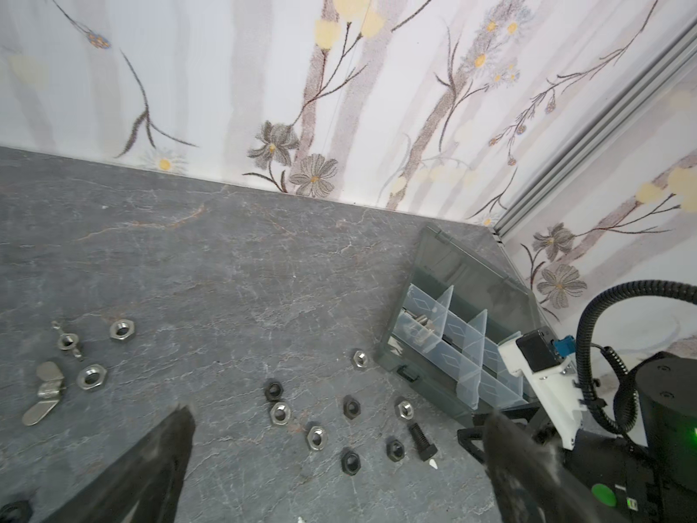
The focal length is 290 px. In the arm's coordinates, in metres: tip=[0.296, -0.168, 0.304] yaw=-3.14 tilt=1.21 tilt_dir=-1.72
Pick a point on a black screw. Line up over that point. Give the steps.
Black screw: pixel (428, 449)
Going straight down, the gripper lands at: (226, 499)
Error right in the image: about 0.242 m
Error up in the image: about 0.051 m
Image right, in the arm's axes = (cos(yaw), sin(yaw)) = (cos(-3.14), sin(-3.14)) = (-1.000, -0.002)
Image up, in the arm's axes = (-sin(yaw), cos(yaw)) = (0.002, -1.000)
Move = error right * image right + error up * image up = 0.242 * (-1.000, -0.002) + 0.051 * (0.002, -1.000) = (-0.242, -0.051) m
New position = tip + move = (0.296, -0.168) + (-0.242, -0.051) = (0.054, -0.219) m
Distance to move = sqrt((-0.242)^2 + (-0.051)^2) = 0.247 m
Already lined up (within 0.02 m)? 0.247 >= 0.02, so no
